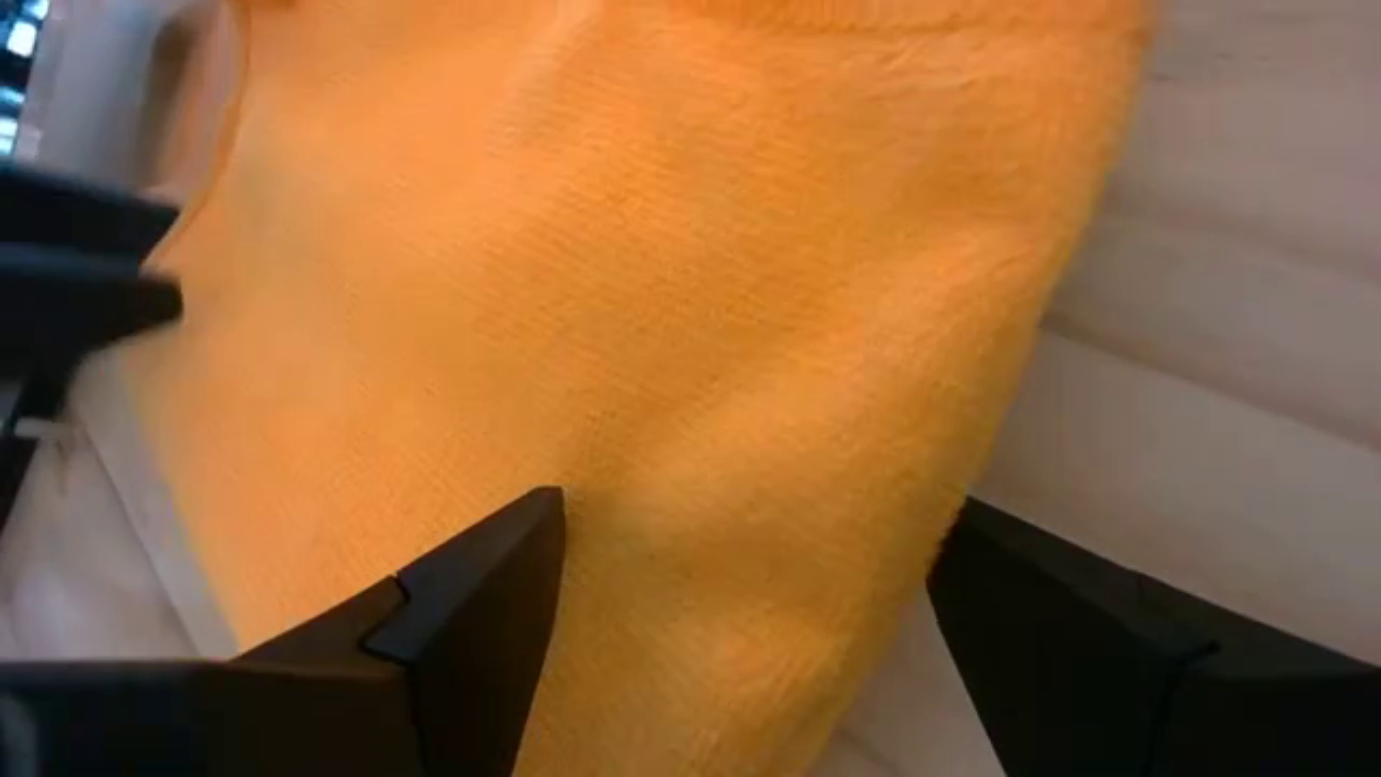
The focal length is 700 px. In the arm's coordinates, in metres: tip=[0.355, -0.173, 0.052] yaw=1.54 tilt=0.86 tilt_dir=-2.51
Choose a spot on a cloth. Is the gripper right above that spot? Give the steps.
Cloth: pixel (626, 251)
Spot straight below the gripper: (756, 511)
Gap right in the picture ≈ -0.021 m
Gap up in the picture ≈ 0.048 m
Picture right, in the arm's axes = (cos(yaw), sin(yaw)) = (cos(1.54), sin(1.54)) = (0.031, 1.000)
Picture up, in the arm's axes = (-sin(yaw), cos(yaw)) = (-1.000, 0.031)
Move = gap right × picture right + gap up × picture up = -0.021 × (0.031, 1.000) + 0.048 × (-1.000, 0.031) = (-0.049, -0.020) m
Target = tip + move = (0.355, -0.173) + (-0.049, -0.020) = (0.306, -0.193) m
Length of the move = √((-0.049)² + (-0.020)²) = 0.053 m
Lined up (within 0.02 m)? 0.053 ≥ 0.02, so no
